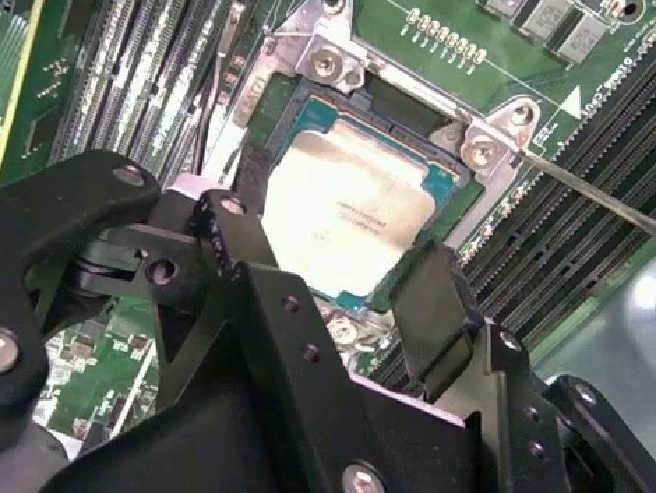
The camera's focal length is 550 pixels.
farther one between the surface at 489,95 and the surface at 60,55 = The surface at 489,95.
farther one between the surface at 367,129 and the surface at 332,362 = The surface at 367,129.
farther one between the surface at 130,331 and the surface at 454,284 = The surface at 130,331.
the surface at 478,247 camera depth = 17 centimetres.
